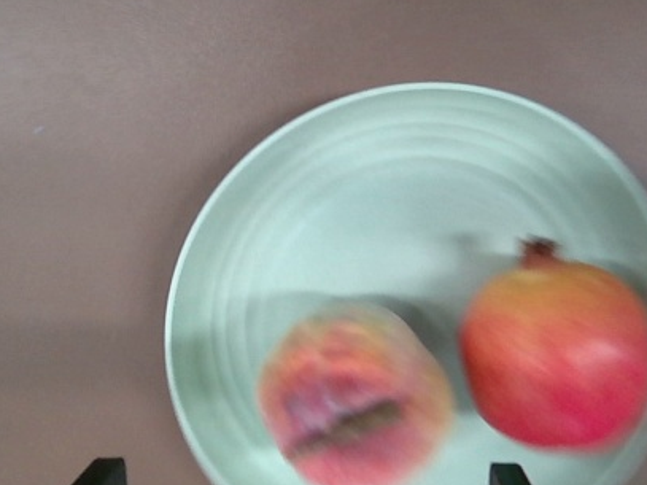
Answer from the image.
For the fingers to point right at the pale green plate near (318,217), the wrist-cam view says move up.
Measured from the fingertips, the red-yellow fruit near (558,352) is 10.7 cm away.
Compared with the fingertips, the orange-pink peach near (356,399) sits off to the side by 1.3 cm to the right.
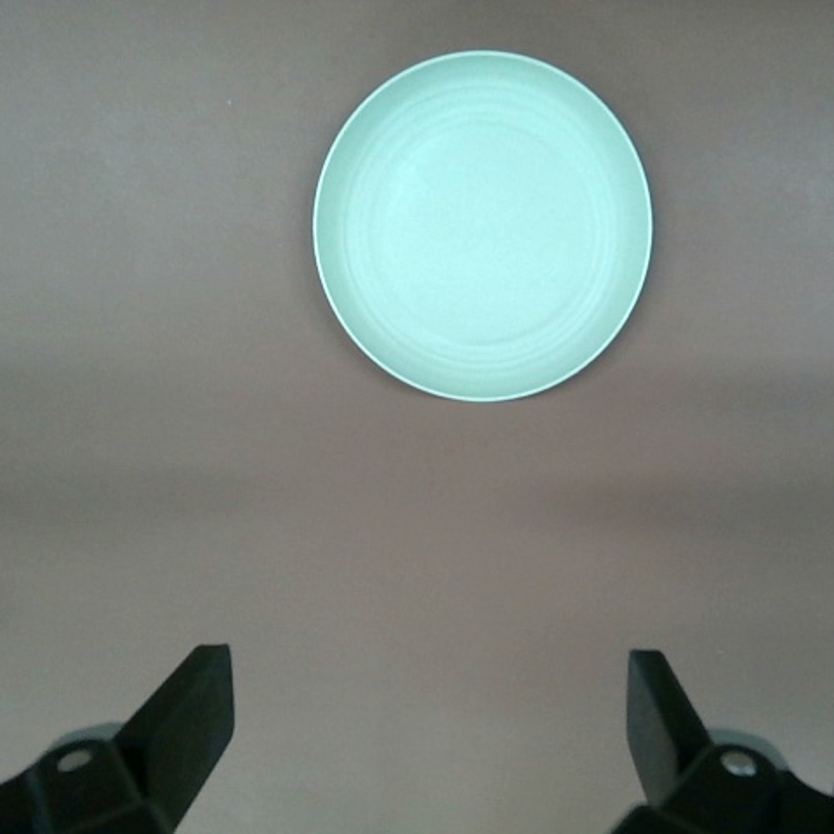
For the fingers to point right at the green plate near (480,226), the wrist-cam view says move up.
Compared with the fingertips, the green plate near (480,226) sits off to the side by 1.4 cm to the right.
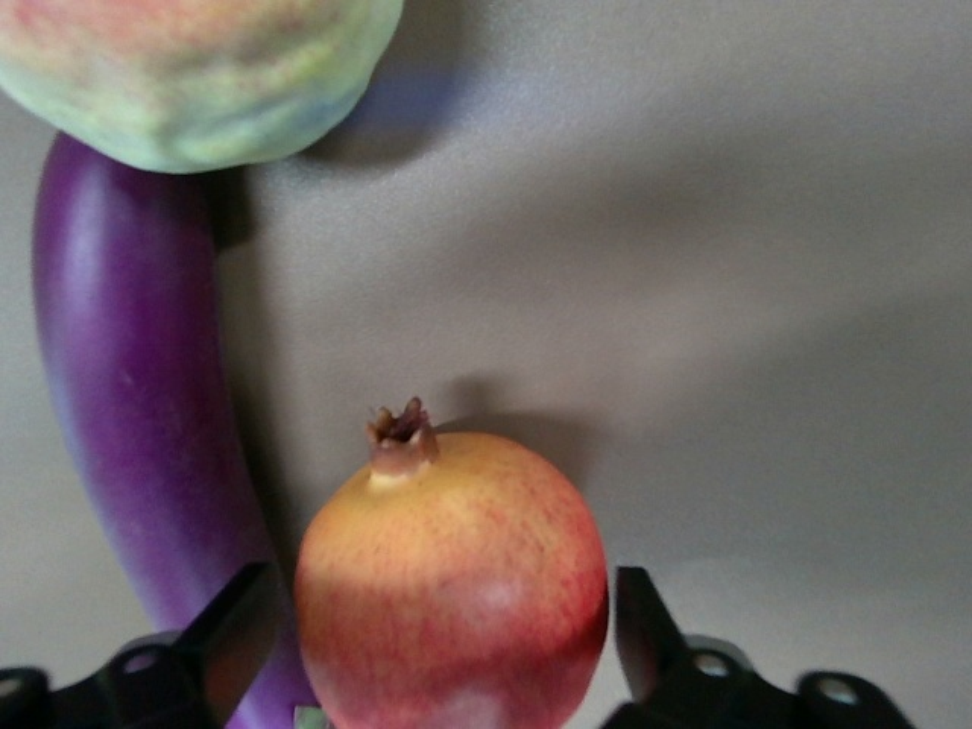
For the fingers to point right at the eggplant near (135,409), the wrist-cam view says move up.
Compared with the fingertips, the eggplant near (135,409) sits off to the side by 7.4 cm to the left.
